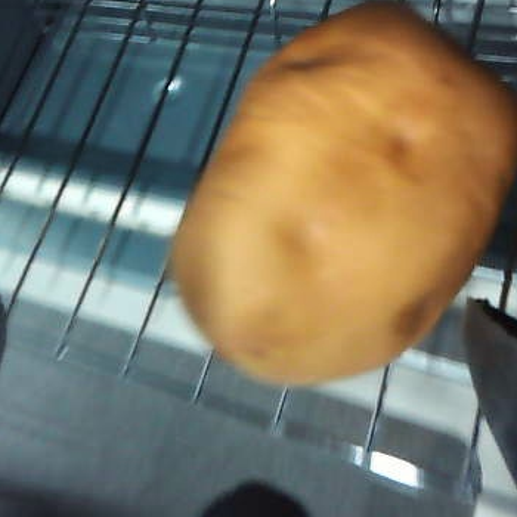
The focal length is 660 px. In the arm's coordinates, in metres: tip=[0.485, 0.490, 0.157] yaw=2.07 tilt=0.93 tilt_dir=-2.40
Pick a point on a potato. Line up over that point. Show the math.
Potato: at (349, 192)
Where the gripper would land: (246, 312)
Error right in the picture ≈ 0.025 m
Error up in the picture ≈ 0.014 m
Picture right, in the arm's axes = (cos(yaw), sin(yaw)) = (cos(2.07), sin(2.07)) = (-0.479, 0.878)
Picture up, in the arm's axes = (-sin(yaw), cos(yaw)) = (-0.878, -0.479)
Move = error right × picture right + error up × picture up = 0.025 × (-0.479, 0.878) + 0.014 × (-0.878, -0.479) = (-0.024, 0.015) m
Goal = tip + move = (0.485, 0.490) + (-0.024, 0.015) = (0.461, 0.505) m
Length of the move = √((-0.024)² + 0.015²) = 0.028 m
Already lined up (within 0.02 m)? 0.028 ≥ 0.02, so no
